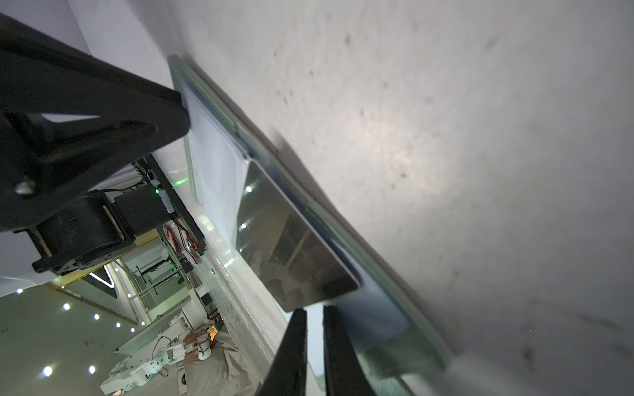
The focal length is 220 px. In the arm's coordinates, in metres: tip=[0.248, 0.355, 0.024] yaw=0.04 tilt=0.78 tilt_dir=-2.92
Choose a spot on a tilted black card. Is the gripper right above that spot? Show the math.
Tilted black card: at (291, 240)
Going straight down, the gripper lands at: (323, 309)
Gap right in the picture ≈ -0.018 m
Gap up in the picture ≈ 0.027 m
Picture right, in the arm's axes = (cos(yaw), sin(yaw)) = (cos(0.04), sin(0.04)) = (0.999, 0.040)
Picture up, in the arm's axes = (-sin(yaw), cos(yaw)) = (-0.040, 0.999)
Move = gap right × picture right + gap up × picture up = -0.018 × (0.999, 0.040) + 0.027 × (-0.040, 0.999) = (-0.019, 0.026) m
Goal = tip + move = (0.248, 0.355) + (-0.019, 0.026) = (0.229, 0.381) m
Distance to move = √((-0.019)² + 0.026²) = 0.032 m
Lined up (within 0.02 m)? 0.032 ≥ 0.02, so no
